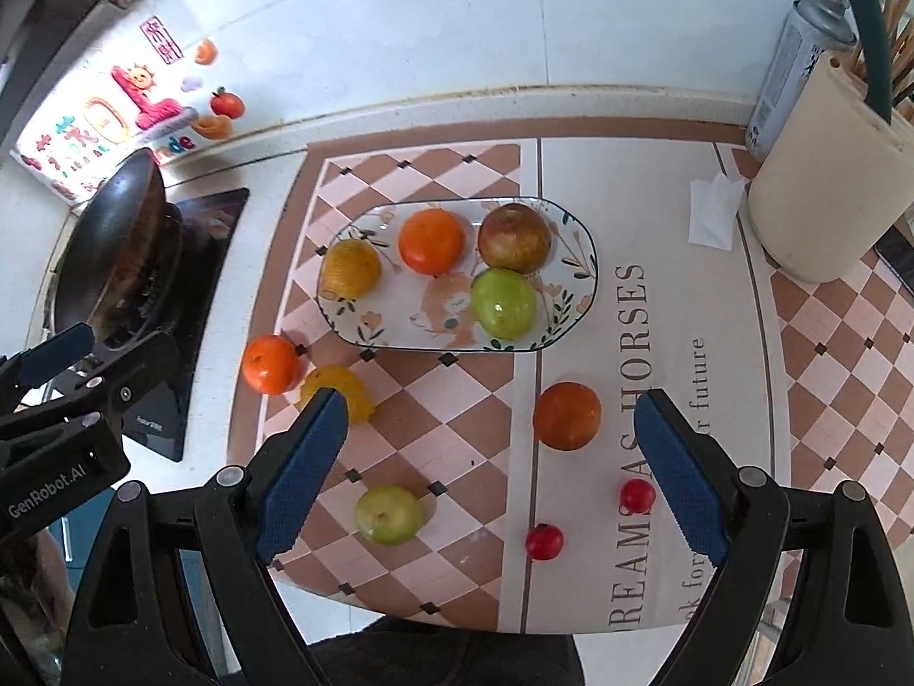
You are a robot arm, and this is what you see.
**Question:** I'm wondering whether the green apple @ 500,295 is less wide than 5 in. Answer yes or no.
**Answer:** yes

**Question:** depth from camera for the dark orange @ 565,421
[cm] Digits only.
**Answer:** 28.1

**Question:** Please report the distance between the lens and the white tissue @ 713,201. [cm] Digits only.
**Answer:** 36.4

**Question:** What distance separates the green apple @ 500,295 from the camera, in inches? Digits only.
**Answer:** 12.8

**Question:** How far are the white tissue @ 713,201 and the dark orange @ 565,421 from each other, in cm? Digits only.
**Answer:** 27.0

